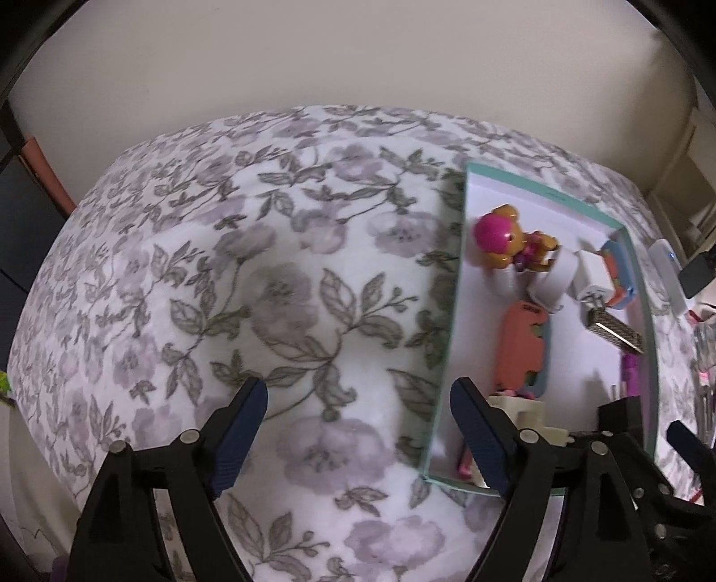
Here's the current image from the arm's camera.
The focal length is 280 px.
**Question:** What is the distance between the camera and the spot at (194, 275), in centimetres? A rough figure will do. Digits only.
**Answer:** 24

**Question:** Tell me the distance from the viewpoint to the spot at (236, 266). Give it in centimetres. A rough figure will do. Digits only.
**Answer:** 24

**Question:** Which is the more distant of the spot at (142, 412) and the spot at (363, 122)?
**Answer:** spot at (363, 122)

